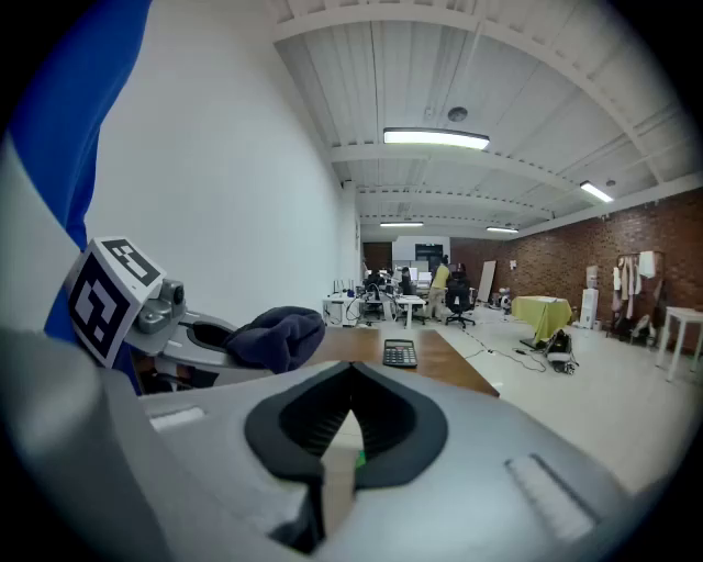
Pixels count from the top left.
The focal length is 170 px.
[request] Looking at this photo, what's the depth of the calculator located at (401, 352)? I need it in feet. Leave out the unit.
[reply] 1.9
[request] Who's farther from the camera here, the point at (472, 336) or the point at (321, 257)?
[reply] point at (472, 336)
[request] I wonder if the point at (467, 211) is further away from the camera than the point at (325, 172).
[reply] yes
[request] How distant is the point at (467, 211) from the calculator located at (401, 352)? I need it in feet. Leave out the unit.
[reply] 16.4
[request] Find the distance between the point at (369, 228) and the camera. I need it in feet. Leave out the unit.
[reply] 15.1
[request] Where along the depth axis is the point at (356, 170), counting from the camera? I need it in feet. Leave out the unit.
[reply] 8.7
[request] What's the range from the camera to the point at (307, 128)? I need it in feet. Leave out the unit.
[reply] 4.6
